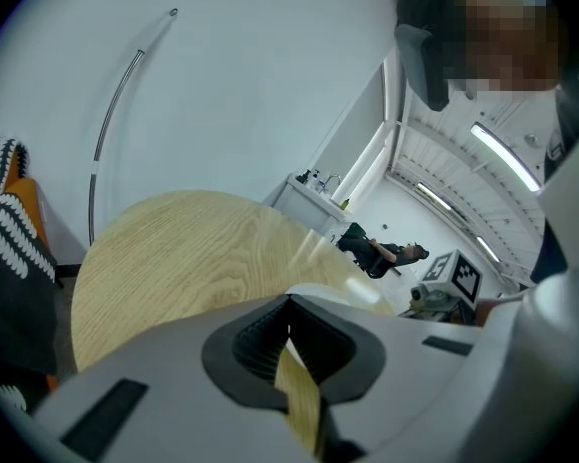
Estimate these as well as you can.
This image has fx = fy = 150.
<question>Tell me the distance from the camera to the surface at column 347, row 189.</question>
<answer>~231.1 cm</answer>
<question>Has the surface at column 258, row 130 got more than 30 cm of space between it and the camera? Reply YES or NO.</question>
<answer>YES</answer>
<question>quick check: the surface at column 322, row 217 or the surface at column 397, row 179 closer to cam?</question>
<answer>The surface at column 322, row 217</answer>
